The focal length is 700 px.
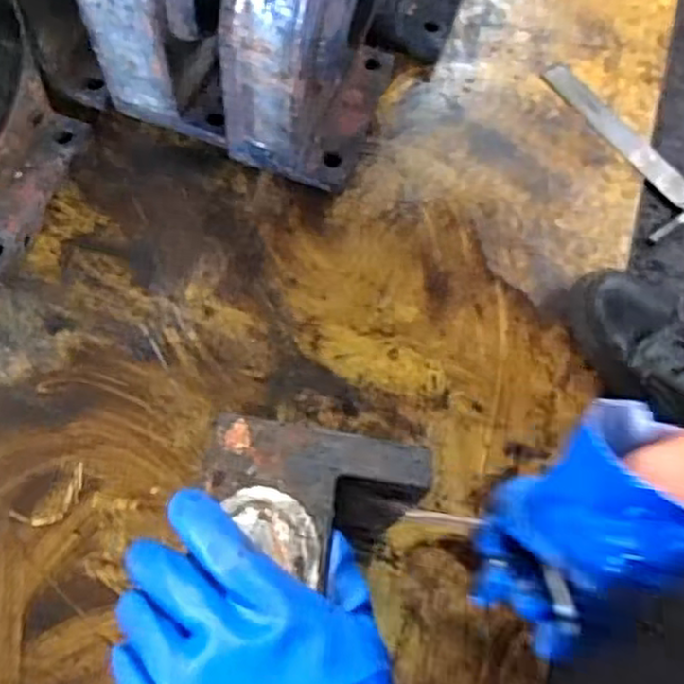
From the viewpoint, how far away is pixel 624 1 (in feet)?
3.041

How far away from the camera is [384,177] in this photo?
772 millimetres

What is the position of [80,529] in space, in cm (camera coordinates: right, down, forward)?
(-23.0, 16.1, 62.0)

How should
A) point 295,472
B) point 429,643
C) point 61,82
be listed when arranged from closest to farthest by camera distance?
point 295,472, point 429,643, point 61,82

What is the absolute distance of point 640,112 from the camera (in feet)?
2.803

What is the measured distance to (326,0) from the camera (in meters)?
0.517

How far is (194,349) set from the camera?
0.680 meters

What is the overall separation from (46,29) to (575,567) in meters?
0.646

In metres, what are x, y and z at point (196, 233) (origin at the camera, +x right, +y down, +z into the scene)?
(-0.155, -0.116, 0.719)

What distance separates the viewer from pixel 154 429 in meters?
0.655

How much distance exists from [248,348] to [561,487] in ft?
1.028

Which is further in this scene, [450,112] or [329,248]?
[450,112]

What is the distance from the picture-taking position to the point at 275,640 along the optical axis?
37.7cm

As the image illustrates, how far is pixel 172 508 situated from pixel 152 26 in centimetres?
40.7

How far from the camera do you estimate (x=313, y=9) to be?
512 mm

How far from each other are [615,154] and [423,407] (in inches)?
15.24

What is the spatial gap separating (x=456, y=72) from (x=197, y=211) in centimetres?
37.1

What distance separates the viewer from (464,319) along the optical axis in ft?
2.398

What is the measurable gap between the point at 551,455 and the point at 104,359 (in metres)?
0.427

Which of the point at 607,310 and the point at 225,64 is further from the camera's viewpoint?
the point at 607,310

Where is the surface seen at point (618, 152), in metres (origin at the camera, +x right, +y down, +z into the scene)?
(0.315, -0.222, 0.827)

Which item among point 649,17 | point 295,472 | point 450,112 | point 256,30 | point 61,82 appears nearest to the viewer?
point 295,472

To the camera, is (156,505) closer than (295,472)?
No
